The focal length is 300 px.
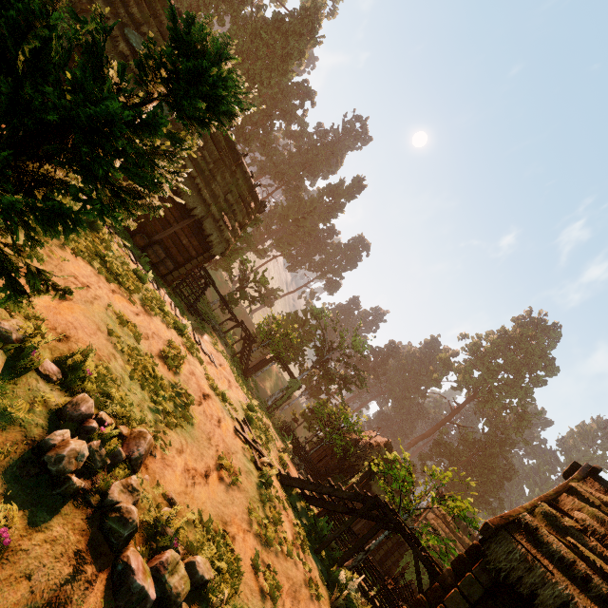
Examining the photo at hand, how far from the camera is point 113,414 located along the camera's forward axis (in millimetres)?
4605

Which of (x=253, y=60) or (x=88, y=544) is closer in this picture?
(x=88, y=544)

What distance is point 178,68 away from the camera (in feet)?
6.77

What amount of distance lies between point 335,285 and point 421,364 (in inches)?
1016

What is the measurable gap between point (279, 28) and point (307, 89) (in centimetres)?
1459

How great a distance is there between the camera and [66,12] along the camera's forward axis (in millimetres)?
10742

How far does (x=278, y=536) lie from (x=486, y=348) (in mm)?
62179

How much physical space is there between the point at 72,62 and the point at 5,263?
14.0 metres

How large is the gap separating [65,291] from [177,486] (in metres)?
3.83

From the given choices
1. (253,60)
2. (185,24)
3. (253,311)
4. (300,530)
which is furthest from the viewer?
(253,311)

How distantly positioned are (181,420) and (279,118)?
55.8 meters

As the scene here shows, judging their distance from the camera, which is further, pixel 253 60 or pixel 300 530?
pixel 253 60

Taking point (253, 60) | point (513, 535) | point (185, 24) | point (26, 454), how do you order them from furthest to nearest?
1. point (253, 60)
2. point (513, 535)
3. point (26, 454)
4. point (185, 24)

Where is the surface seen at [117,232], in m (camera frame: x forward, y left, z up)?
(11.67, 7.17, 2.75)

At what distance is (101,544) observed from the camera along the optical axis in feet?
10.7

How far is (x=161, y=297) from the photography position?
1098 centimetres

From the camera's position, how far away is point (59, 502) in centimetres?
313

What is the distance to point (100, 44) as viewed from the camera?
2178 millimetres

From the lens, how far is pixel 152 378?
6.38 meters

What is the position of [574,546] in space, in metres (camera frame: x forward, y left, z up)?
(6.04, -5.37, -4.82)

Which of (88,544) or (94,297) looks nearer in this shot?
(88,544)

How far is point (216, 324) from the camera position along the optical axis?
838 inches

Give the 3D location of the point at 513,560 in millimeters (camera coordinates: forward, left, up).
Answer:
(5359, -3693, -4530)
